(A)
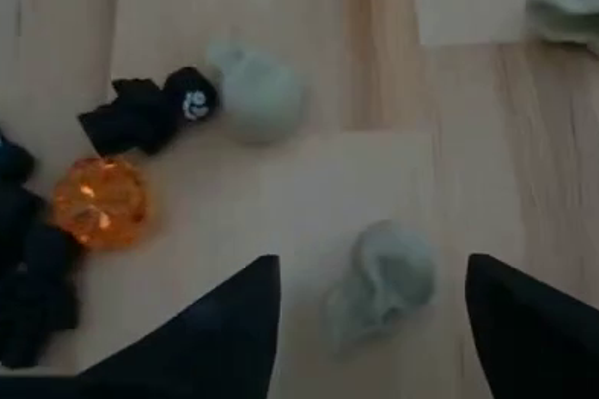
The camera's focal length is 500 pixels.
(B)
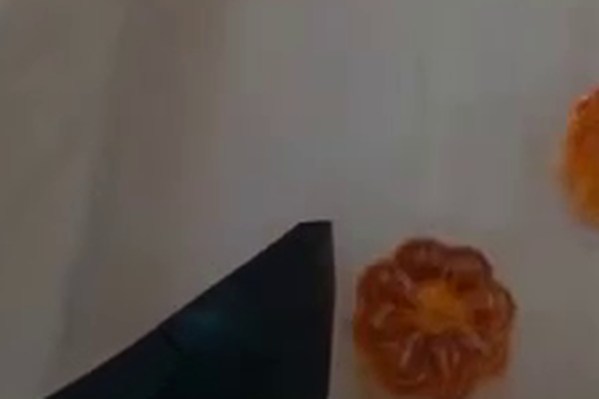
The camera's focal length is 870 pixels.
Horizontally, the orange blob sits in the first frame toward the left.
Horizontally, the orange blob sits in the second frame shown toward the right.
